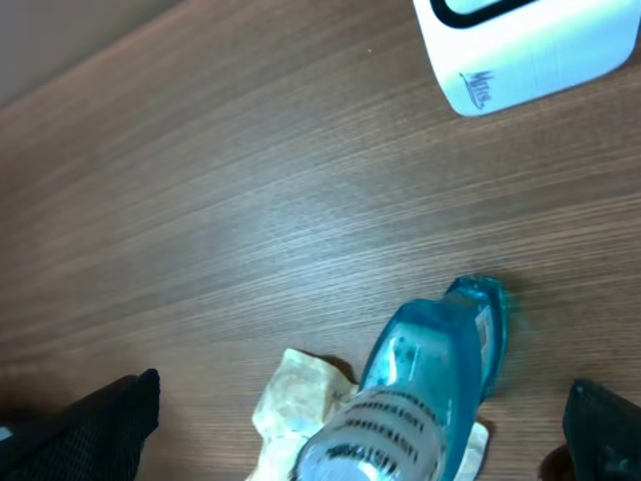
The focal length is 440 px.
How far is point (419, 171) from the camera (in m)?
0.274
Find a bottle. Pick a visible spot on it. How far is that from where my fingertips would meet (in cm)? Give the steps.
Where the fingertips would meet: pixel (355, 398), depth ~ 9.5 cm
Bottle: pixel (394, 436), depth ~ 10.6 cm
Forward = object depth - fingertip depth = 10.6 - 9.5 = 1.1 cm
Right of the fingertips ~ 1.0 cm
Down from the fingertips ~ 1.3 cm
Distance = sqrt(forward**2 + right**2 + down**2) = sqrt(1.1**2 + 1.0**2 + 1.3**2) = 2.0 cm
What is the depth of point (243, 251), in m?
0.334
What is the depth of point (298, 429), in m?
0.272
